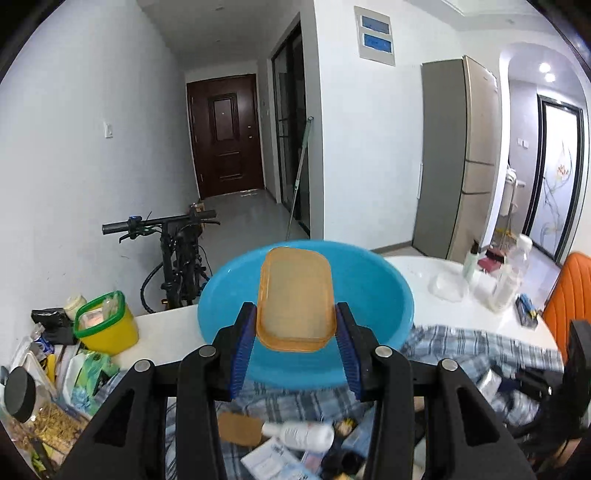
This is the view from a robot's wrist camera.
Where in the image do you see the flat orange plastic lid, and how far from the camera (in centimeters)? If it isn't there, say unknown. (296, 299), 12 cm
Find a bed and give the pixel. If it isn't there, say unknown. unknown
Do you see a blue basin anywhere? Yes.
How far does pixel (236, 208) sit from pixel (417, 253), in centimeters? 258
